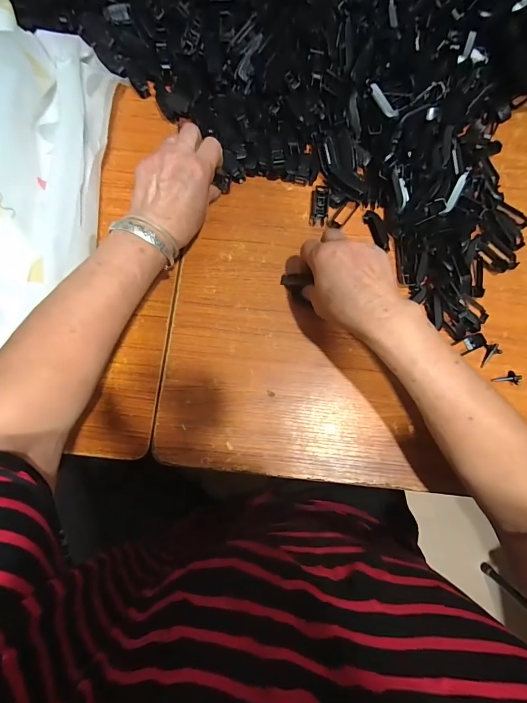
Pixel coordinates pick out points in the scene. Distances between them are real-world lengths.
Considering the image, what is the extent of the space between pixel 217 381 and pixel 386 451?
19.9 centimetres

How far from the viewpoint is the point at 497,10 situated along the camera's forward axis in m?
0.402

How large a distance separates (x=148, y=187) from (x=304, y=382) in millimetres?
256

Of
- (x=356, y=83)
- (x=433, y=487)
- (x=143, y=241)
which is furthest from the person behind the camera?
(x=356, y=83)

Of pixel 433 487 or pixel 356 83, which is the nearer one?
pixel 433 487

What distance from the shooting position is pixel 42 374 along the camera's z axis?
261 mm

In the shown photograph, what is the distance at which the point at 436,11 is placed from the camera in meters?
0.393

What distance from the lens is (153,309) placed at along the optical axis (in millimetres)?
403

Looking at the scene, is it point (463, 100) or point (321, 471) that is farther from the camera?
point (463, 100)

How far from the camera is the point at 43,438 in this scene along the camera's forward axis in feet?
0.862

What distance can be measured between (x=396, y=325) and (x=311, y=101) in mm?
291

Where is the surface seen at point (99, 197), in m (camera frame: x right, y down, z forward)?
(-0.197, -0.184, 0.421)

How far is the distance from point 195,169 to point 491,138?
389mm

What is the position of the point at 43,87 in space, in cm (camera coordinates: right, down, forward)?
(-26.1, -31.5, 41.9)

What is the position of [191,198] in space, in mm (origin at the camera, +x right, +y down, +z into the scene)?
(-72, -152, 349)

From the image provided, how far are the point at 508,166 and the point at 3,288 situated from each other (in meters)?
0.617

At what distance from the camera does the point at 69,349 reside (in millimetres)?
275

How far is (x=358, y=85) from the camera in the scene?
0.414 m

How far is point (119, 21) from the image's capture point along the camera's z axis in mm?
429

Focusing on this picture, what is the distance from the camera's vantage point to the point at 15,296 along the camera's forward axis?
0.383 metres

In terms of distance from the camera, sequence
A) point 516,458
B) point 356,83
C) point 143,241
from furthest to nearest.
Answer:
1. point 356,83
2. point 143,241
3. point 516,458

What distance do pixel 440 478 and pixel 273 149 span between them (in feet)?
1.344
